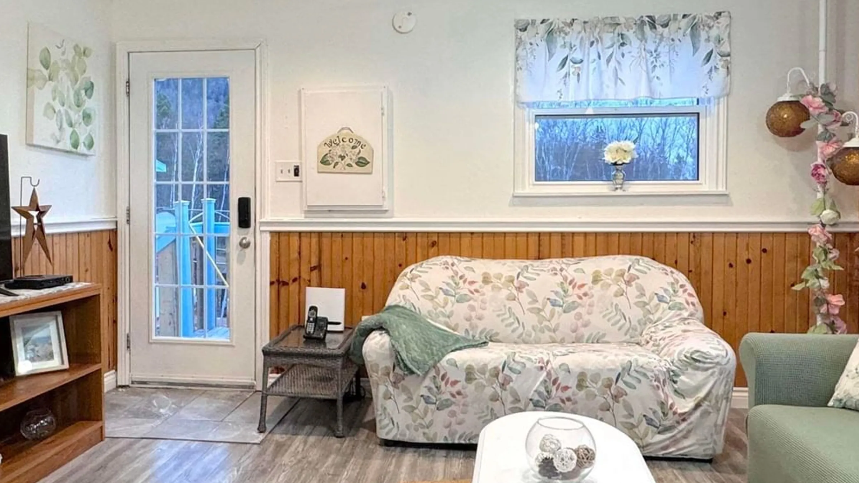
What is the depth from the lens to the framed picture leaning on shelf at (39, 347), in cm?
296.3
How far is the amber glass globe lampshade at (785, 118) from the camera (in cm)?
347.3
